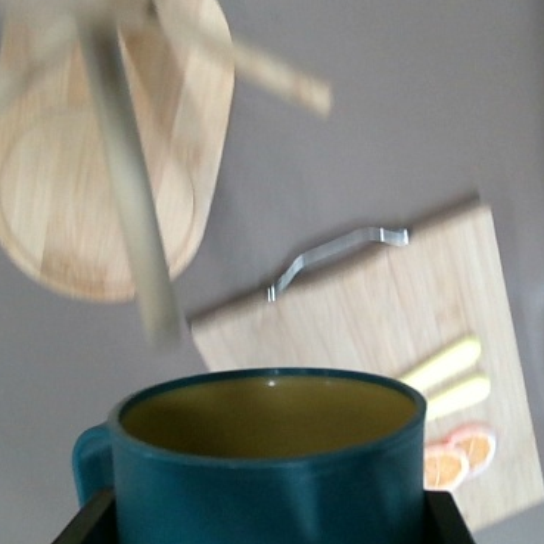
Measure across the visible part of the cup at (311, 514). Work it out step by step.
Actual size ≈ 7.0 cm
Opposite edges: (117, 514), (422, 514)
Size in the image = 422 - 117 = 305 px
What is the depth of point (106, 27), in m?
0.33
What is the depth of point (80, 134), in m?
0.35
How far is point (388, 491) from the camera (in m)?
0.12
